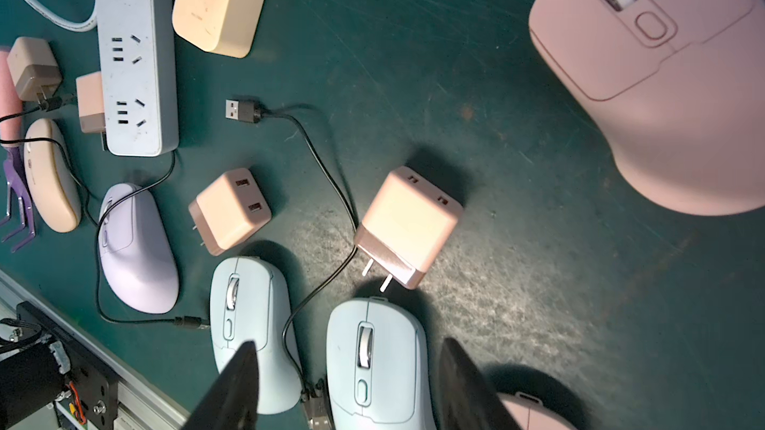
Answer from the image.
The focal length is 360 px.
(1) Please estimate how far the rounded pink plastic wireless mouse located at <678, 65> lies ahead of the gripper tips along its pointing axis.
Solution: 6.3 cm.
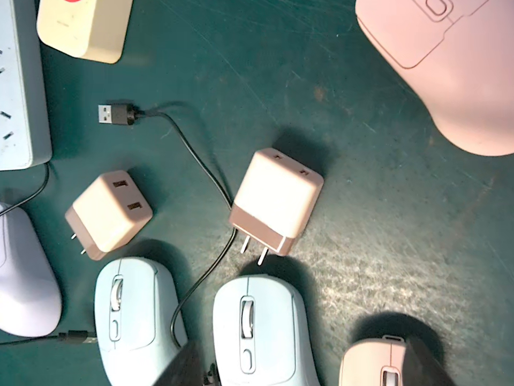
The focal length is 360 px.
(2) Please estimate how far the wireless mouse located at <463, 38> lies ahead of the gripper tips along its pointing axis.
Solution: 10.2 cm.
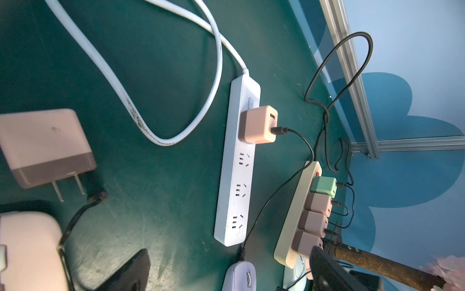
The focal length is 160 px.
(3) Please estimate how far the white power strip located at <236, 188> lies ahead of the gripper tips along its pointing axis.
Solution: 12.3 cm.
